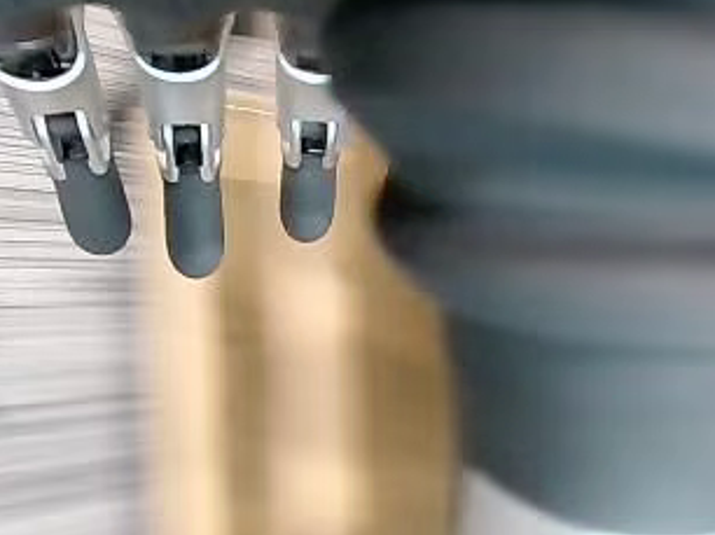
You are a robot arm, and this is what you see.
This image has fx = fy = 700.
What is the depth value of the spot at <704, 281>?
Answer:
about 7.4 centimeters
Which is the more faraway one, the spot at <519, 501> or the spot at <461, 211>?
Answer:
the spot at <519, 501>
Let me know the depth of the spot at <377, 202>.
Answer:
about 9.3 centimeters
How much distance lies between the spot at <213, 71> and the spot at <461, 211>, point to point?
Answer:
about 5.5 centimeters
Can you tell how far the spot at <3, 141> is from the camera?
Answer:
about 62.9 centimeters
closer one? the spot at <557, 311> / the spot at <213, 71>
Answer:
the spot at <557, 311>
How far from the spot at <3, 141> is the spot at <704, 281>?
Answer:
about 67.1 centimeters
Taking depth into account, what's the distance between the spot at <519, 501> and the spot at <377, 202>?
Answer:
about 5.5 centimeters
